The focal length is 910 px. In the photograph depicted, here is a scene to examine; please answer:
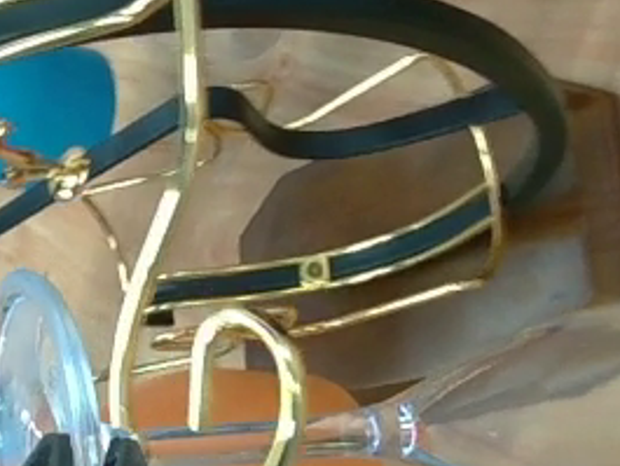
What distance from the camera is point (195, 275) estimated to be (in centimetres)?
46.1

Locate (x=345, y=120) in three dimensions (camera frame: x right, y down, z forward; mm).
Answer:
(16, -59, 508)

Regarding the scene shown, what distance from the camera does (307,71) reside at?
53.7cm

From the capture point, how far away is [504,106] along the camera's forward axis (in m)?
0.306

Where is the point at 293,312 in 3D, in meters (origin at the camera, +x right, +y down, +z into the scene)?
(-0.009, 0.040, 0.462)

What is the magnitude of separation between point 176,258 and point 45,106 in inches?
7.06

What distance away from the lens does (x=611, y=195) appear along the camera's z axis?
0.389 metres

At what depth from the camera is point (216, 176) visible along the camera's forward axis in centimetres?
57.5

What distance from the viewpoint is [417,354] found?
0.431 meters

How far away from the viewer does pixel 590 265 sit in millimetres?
389

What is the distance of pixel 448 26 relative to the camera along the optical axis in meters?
0.257

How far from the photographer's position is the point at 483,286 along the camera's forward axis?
1.359ft

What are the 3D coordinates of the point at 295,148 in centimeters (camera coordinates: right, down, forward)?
(-0.6, -2.8, 31.7)
